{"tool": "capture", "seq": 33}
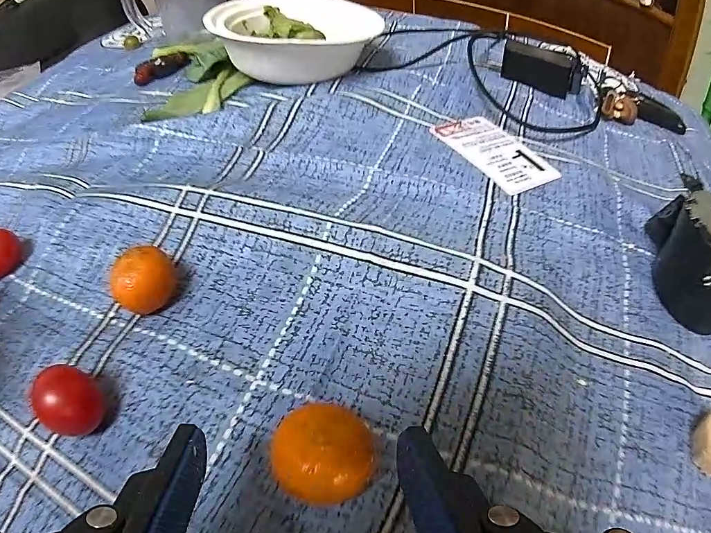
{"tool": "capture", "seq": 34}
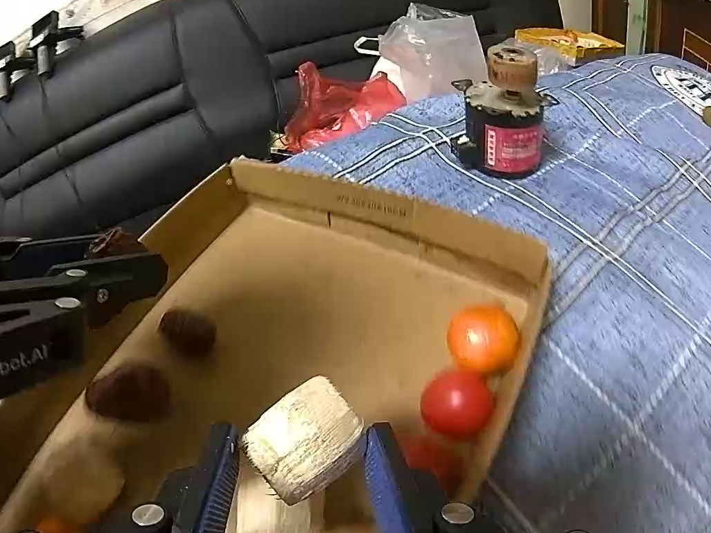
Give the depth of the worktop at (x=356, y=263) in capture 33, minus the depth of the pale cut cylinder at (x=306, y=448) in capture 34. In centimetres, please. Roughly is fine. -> 9 cm
